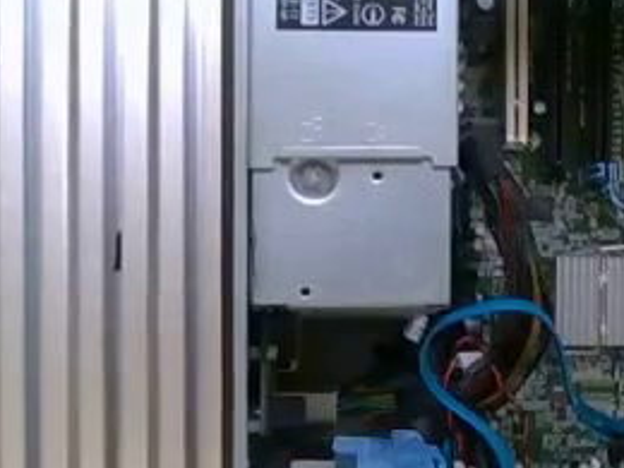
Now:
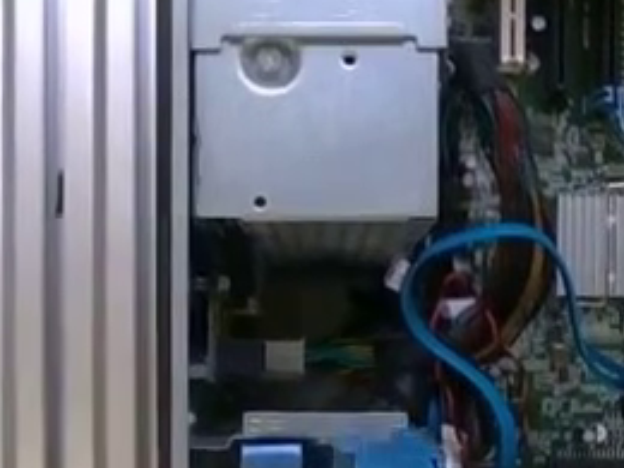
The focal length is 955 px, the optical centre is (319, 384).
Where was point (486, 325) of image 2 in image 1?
[491, 377]
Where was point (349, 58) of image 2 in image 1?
[377, 175]
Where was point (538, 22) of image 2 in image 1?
[539, 107]
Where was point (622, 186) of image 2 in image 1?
[614, 248]
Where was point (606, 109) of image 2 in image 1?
[598, 181]
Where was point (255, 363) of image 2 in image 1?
[298, 415]
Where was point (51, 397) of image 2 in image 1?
[111, 431]
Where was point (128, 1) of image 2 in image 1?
[179, 83]
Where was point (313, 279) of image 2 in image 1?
[341, 331]
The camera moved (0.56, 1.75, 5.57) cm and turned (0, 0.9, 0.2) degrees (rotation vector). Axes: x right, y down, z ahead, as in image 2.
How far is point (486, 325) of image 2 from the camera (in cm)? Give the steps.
Same point in image 1: (491, 377)
Lens distortion: small
Corrected for the turn = (491, 377) rotated by (0, -0.9, -0.2) degrees = (476, 376)
Shift in y = 376 - 325 = 51 px
Pixels from centre = 376 - 384 = -8 px
Depth = (focal length * move down - pixels from centre * move ahead) / shift = (955 * 1.75 - (-8) * 5.57) / 51 = (1671.25 - (-44.56)) / 51 = 1715.81 / 51 = 33.6 cm
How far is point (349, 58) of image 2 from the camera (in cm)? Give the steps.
Same point in image 1: (377, 175)
Lens distortion: small
Corrected for the turn = (377, 175) rotated by (0, -0.9, -0.2) degrees = (361, 175)
Shift in y = 175 - 58 = 117 px
Pixels from centre = 175 - 384 = -209 px
Depth = (focal length * move down - pixels from centre * move ahead) / shift = (955 * 1.75 - (-209) * 5.57) / 117 = (1671.25 - (-1164.13)) / 117 = 2835.38 / 117 = 24.2 cm
